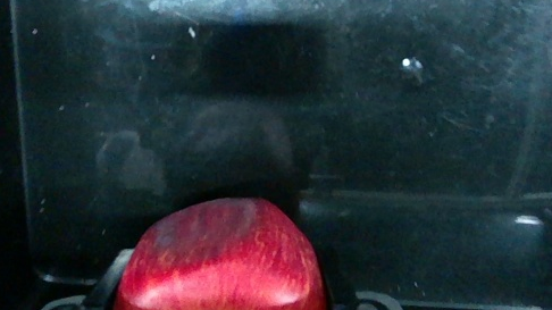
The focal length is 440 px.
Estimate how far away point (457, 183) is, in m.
0.171
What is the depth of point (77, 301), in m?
0.120
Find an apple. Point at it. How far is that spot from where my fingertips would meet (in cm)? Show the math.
Where the fingertips would meet: at (229, 267), depth ≈ 16.4 cm
Apple: at (222, 288), depth ≈ 11.7 cm
Ahead = object depth − fingertip depth = 11.7 − 16.4 = -4.7 cm
Right of the fingertips ≈ 0.1 cm
Down from the fingertips ≈ -1.2 cm
Distance = √(ahead² + right² + down²) = √((-4.7)² + 0.1² + (-1.2)²) = 4.9 cm
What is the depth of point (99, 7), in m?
0.153
